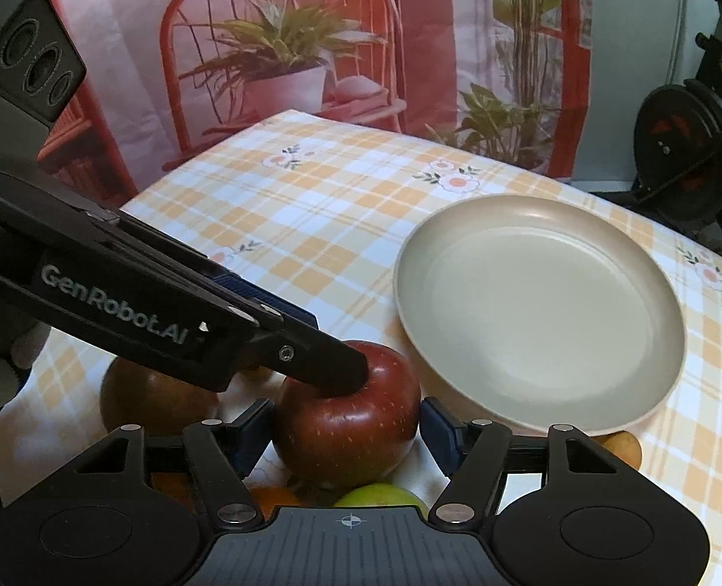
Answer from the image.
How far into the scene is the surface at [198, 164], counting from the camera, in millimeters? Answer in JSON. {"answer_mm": 457}
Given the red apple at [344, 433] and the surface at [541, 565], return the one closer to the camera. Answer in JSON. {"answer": "surface at [541, 565]"}
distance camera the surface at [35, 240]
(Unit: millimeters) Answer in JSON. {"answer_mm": 50}
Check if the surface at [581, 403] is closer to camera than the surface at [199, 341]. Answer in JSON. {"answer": false}
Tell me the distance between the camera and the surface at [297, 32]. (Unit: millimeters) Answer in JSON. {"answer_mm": 500}
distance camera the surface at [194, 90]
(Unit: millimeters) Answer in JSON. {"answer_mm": 515}
